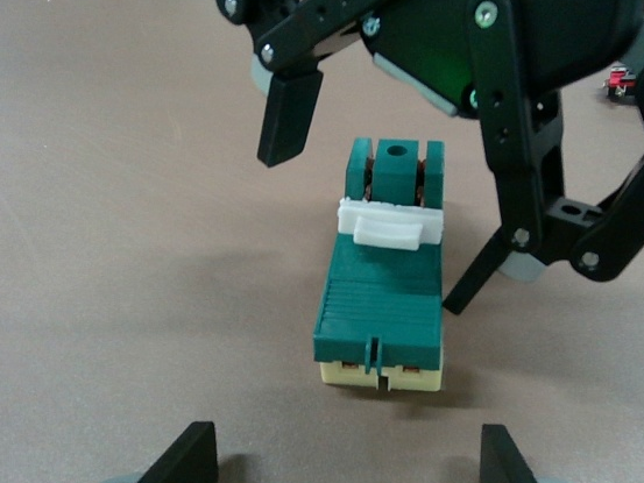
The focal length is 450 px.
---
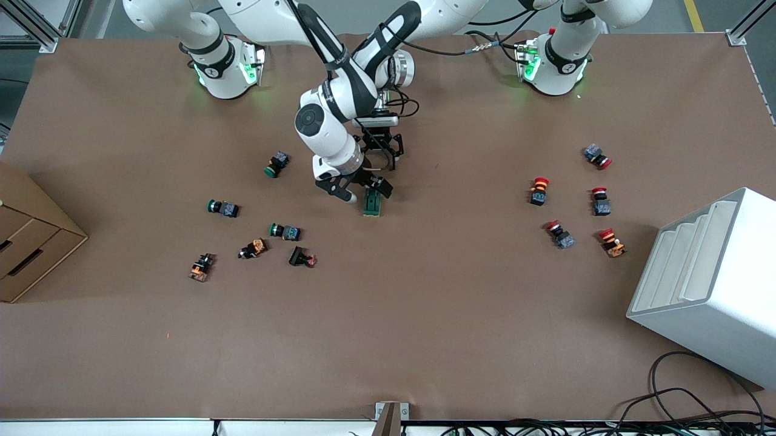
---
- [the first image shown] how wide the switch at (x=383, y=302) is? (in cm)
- 4.2 centimeters
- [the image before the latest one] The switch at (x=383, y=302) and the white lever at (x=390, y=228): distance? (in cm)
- 2.6 centimeters
